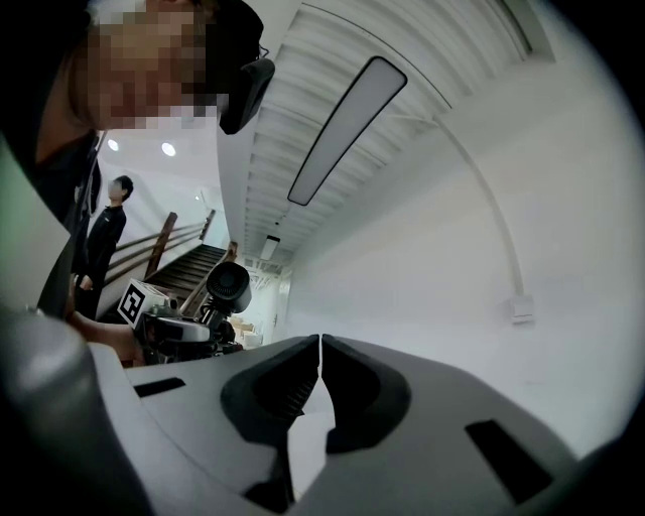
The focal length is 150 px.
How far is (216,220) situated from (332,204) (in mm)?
4177

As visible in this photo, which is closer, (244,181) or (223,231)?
(244,181)

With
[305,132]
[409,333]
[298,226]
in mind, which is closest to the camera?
[409,333]

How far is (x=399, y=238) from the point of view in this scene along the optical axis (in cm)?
90.1

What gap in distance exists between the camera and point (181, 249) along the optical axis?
3.157 meters

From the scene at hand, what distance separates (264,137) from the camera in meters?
0.976

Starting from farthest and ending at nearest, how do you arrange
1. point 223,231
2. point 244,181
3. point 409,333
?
point 223,231 → point 244,181 → point 409,333

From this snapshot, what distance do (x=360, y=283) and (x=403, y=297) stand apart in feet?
1.337

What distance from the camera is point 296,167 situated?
1272 mm

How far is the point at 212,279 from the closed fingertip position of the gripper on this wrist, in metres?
0.207

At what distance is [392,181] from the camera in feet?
3.426

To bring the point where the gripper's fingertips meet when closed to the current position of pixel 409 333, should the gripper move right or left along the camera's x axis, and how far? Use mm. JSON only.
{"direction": "right", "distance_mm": 468}

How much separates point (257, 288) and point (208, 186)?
3.530 metres

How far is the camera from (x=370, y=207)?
125.1 cm

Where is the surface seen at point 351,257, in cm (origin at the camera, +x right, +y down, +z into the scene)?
(27.1, -0.5, 135.2)

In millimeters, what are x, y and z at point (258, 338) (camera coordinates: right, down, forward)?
(-1960, 2513, 4258)

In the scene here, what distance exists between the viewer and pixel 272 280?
177.05 inches

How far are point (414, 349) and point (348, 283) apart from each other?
756mm

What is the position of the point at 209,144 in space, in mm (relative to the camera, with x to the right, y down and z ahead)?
(-1814, -1840, 1787)

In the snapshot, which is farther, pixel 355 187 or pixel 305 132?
pixel 355 187

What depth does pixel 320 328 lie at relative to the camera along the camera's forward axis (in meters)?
1.533

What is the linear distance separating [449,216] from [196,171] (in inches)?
155.08

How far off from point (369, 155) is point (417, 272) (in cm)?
97.7

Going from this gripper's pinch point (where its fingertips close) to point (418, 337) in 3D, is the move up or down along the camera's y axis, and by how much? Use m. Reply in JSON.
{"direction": "down", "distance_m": 0.339}

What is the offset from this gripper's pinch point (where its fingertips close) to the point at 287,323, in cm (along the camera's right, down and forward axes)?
(-60.0, 113.2, 250.9)

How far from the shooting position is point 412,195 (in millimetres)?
854

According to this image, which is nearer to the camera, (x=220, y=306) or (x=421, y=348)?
(x=220, y=306)
